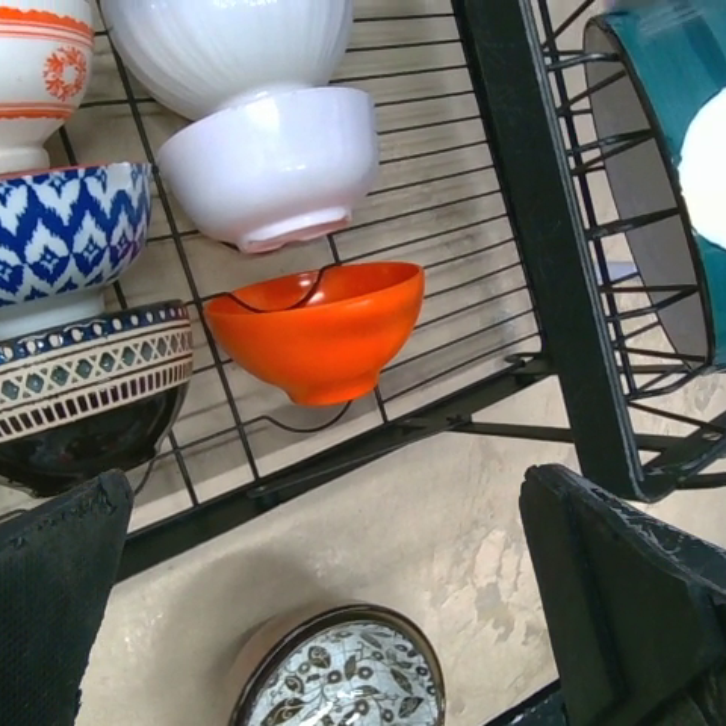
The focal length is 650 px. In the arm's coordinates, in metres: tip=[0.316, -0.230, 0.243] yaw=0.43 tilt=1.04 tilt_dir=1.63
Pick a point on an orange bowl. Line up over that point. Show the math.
Orange bowl: at (315, 348)
Going straight down, the gripper lands at: (126, 453)
Offset right in the image: about 0.060 m
Offset up in the image: about 0.049 m
Image right, in the arm's axes = (cos(yaw), sin(yaw)) = (cos(0.43), sin(0.43)) = (0.909, 0.417)
Image up, in the arm's axes = (-sin(yaw), cos(yaw)) = (-0.417, 0.909)
Move = offset right * image right + offset up * image up = 0.060 * (0.909, 0.417) + 0.049 * (-0.417, 0.909) = (0.034, 0.070) m
New position = tip + move = (0.316, -0.230) + (0.034, 0.070) = (0.350, -0.160) m
Distance to move = sqrt(0.034^2 + 0.070^2) = 0.078 m
Lined up before the move (within 0.02 m)? 0.078 >= 0.02, so no
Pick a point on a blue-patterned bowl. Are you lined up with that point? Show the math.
Blue-patterned bowl: at (2, 250)
Going straight down, the gripper lands at: (126, 453)
Offset right in the image: about -0.066 m
Offset up in the image: about 0.071 m
Image right, in the arm's axes = (cos(yaw), sin(yaw)) = (cos(0.43), sin(0.43)) = (0.909, 0.417)
Image up, in the arm's axes = (-sin(yaw), cos(yaw)) = (-0.417, 0.909)
Move = offset right * image right + offset up * image up = -0.066 * (0.909, 0.417) + 0.071 * (-0.417, 0.909) = (-0.090, 0.037) m
New position = tip + move = (0.316, -0.230) + (-0.090, 0.037) = (0.226, -0.193) m
Distance to move = sqrt((-0.090)^2 + 0.037^2) = 0.097 m
Lined up (within 0.02 m)? 0.097 >= 0.02, so no
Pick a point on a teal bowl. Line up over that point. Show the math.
Teal bowl: at (679, 46)
Going straight down, the gripper lands at: (126, 453)
Offset right in the image: about 0.071 m
Offset up in the image: about 0.106 m
Image right, in the arm's axes = (cos(yaw), sin(yaw)) = (cos(0.43), sin(0.43)) = (0.909, 0.417)
Image up, in the arm's axes = (-sin(yaw), cos(yaw)) = (-0.417, 0.909)
Move = offset right * image right + offset up * image up = 0.071 * (0.909, 0.417) + 0.106 * (-0.417, 0.909) = (0.020, 0.126) m
New position = tip + move = (0.316, -0.230) + (0.020, 0.126) = (0.336, -0.104) m
Distance to move = sqrt(0.020^2 + 0.126^2) = 0.128 m
Lined up before the move (within 0.02 m)? 0.128 >= 0.02, so no
